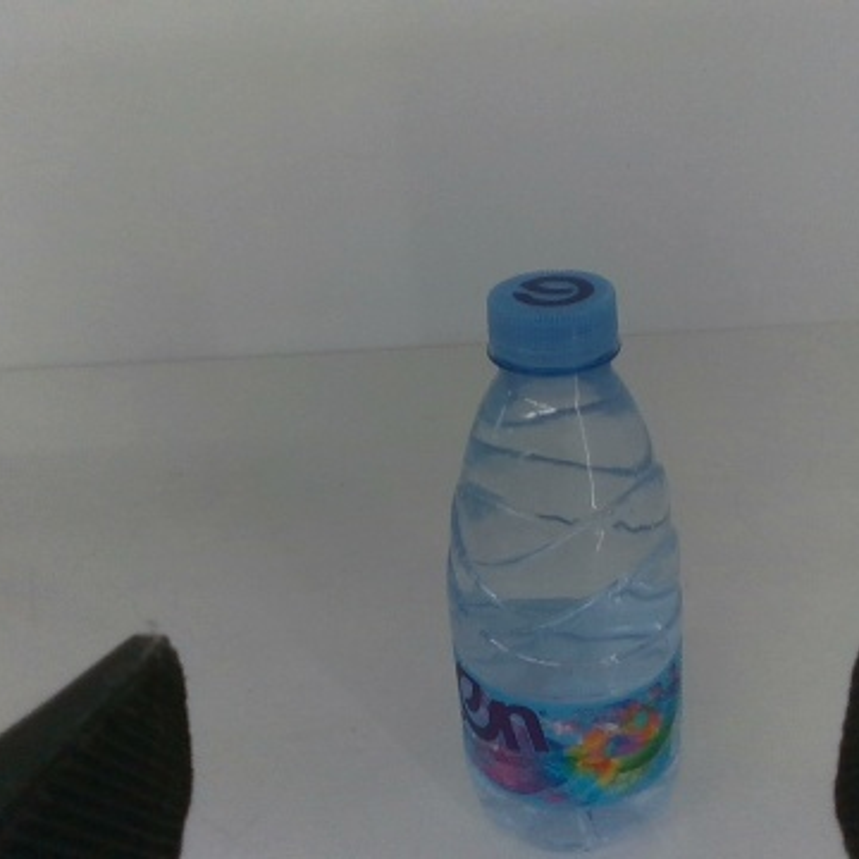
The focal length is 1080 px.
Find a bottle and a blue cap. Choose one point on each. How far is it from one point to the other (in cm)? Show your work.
Bottle: pixel (566, 549), depth: about 26.6 cm
Blue cap: pixel (549, 306), depth: about 24.8 cm
Offset in the image plane: about 5.8 cm
Depth offset = 26.6 - 24.8 = 1.8 cm
Distance = sqrt(offset in the image plane^2 + depth offset^2) = sqrt(5.8^2 + 1.8^2) = 6.1 cm
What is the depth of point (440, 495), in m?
0.50
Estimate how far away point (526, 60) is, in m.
0.57
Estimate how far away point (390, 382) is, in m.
0.61
